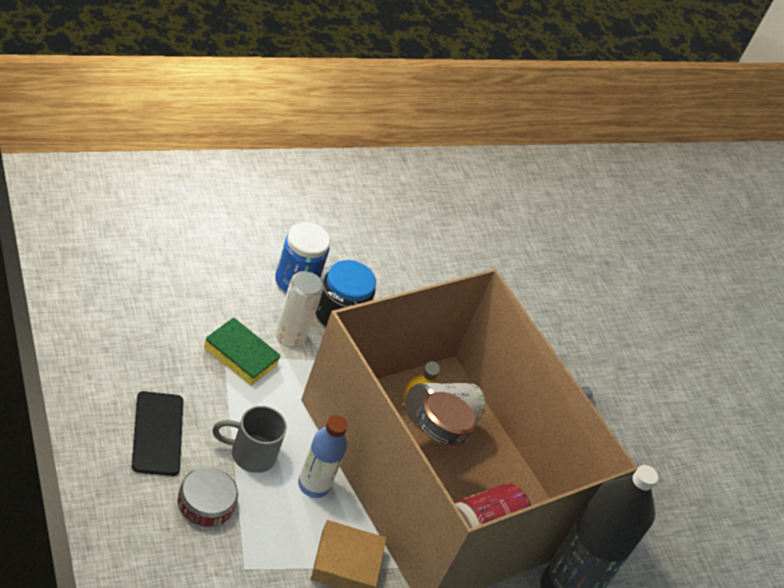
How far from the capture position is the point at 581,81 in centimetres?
266.5

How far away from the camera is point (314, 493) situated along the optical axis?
2066 millimetres

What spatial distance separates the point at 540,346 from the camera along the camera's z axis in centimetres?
211.7

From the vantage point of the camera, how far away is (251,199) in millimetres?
2459

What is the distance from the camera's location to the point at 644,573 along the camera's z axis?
2142 millimetres

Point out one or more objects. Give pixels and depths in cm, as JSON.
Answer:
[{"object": "can", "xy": [446, 418], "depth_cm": 200.7}]

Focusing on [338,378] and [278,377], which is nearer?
[338,378]

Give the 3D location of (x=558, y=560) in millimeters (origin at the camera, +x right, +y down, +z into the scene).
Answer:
(243, 389, 2019)

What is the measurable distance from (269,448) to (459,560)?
334mm

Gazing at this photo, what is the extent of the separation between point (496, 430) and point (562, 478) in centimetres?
15.4

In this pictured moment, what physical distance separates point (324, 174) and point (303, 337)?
42.2 cm

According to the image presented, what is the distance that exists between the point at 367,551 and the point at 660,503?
0.53 meters

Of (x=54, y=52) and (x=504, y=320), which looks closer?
(x=504, y=320)

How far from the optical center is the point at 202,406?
7.001 feet

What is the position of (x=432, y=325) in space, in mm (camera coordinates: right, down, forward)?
(65, 51, 2212)

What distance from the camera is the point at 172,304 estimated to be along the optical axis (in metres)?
2.25

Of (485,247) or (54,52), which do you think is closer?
(485,247)

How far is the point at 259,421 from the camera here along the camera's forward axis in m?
2.09
